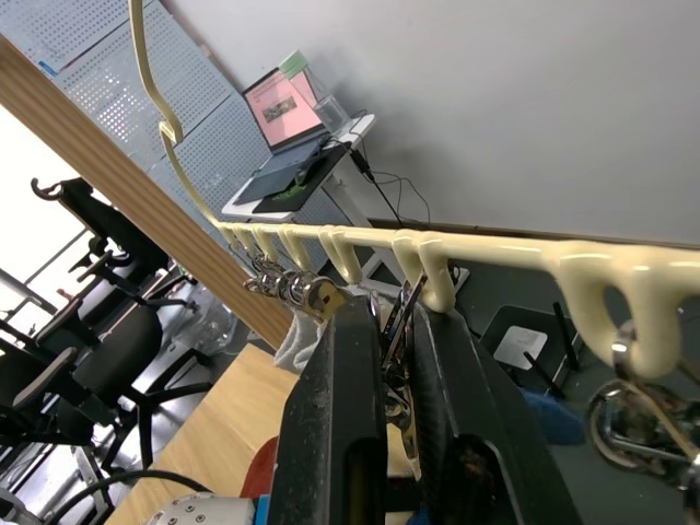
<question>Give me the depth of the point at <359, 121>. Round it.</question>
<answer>1.16 m.</answer>
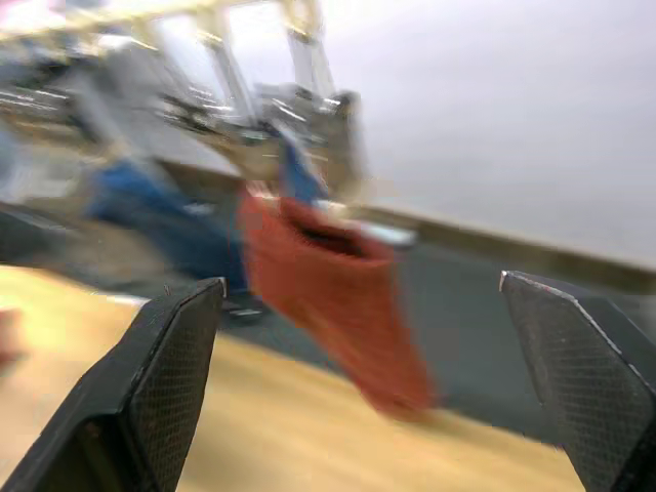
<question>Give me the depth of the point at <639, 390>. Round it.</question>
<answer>0.06 m.</answer>
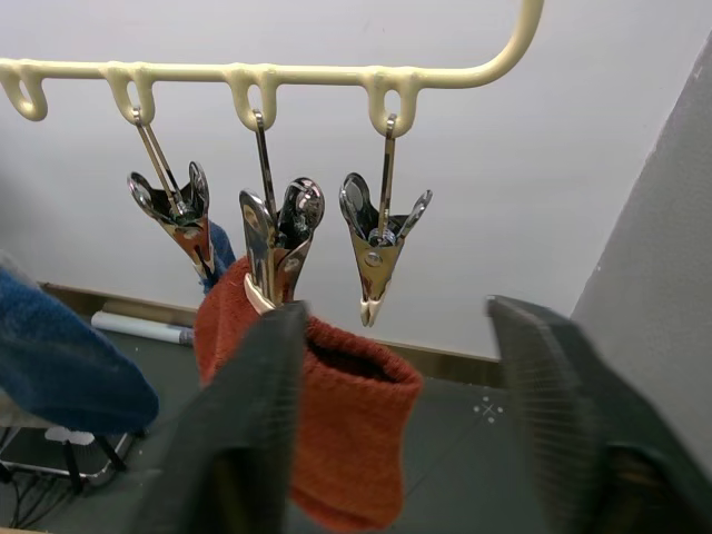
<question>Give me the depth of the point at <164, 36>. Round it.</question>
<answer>0.71 m.</answer>
